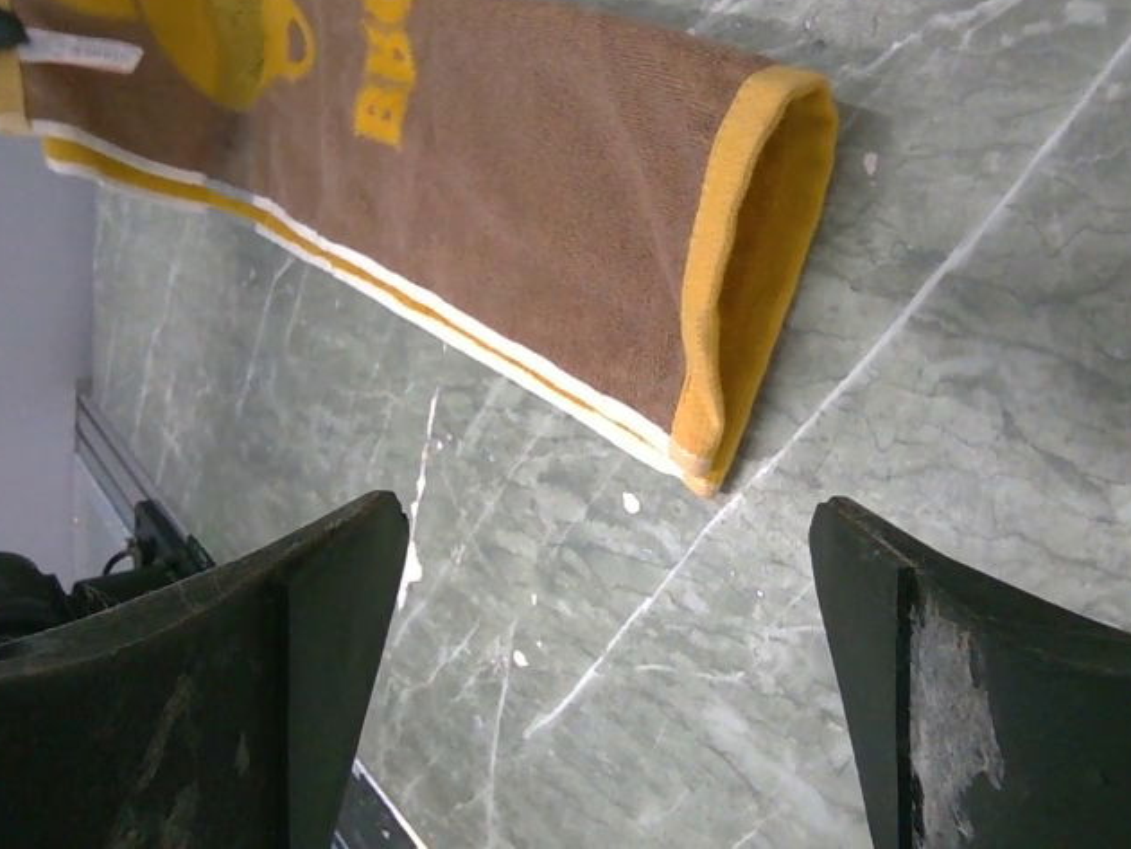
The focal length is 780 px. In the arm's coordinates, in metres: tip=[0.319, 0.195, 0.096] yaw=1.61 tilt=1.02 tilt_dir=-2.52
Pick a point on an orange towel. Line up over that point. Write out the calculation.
Orange towel: at (541, 166)
Going straight down, the gripper lands at: (831, 465)
Gap right in the picture ≈ -0.104 m
Gap up in the picture ≈ 0.095 m
Picture right, in the arm's axes = (cos(yaw), sin(yaw)) = (cos(1.61), sin(1.61)) = (-0.039, 0.999)
Picture up, in the arm's axes = (-sin(yaw), cos(yaw)) = (-0.999, -0.039)
Move = gap right · picture right + gap up · picture up = -0.104 · (-0.039, 0.999) + 0.095 · (-0.999, -0.039) = (-0.091, -0.108) m
New position = tip + move = (0.319, 0.195) + (-0.091, -0.108) = (0.228, 0.087) m
Length of the move = √((-0.091)² + (-0.108)²) = 0.141 m
Lined up already (within 0.02 m)? 0.141 ≥ 0.02, so no
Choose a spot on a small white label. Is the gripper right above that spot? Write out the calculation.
Small white label: at (54, 49)
Going straight down, the gripper lands at: (831, 465)
Gap right in the picture ≈ -0.351 m
Gap up in the picture ≈ 0.174 m
Picture right, in the arm's axes = (cos(yaw), sin(yaw)) = (cos(1.61), sin(1.61)) = (-0.039, 0.999)
Picture up, in the arm's axes = (-sin(yaw), cos(yaw)) = (-0.999, -0.039)
Move = gap right · picture right + gap up · picture up = -0.351 · (-0.039, 0.999) + 0.174 · (-0.999, -0.039) = (-0.160, -0.357) m
New position = tip + move = (0.319, 0.195) + (-0.160, -0.357) = (0.159, -0.162) m
Length of the move = √((-0.160)² + (-0.357)²) = 0.391 m
Lined up (within 0.02 m)? 0.391 ≥ 0.02, so no
